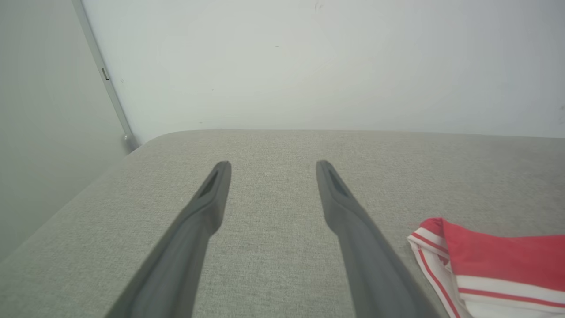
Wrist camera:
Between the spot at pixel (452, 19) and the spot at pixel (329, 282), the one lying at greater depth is the spot at pixel (452, 19).
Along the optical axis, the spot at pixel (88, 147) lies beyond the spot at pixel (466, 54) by 9 cm.
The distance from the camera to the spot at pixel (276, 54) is 60 cm.
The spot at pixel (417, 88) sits 60 cm from the camera.
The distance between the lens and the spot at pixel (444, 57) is 56 cm.
